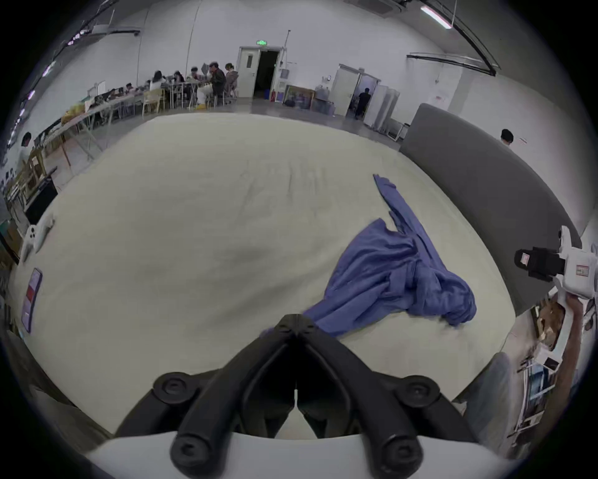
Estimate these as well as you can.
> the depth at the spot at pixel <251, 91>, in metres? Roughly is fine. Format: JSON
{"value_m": 4.88}
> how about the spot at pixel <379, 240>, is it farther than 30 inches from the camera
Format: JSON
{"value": false}
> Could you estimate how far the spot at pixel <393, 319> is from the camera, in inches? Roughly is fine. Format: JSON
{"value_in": 10}
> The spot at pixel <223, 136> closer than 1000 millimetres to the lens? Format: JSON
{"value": true}
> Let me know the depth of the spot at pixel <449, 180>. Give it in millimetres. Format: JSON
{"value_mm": 793}
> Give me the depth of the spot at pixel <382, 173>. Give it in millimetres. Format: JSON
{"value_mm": 686}
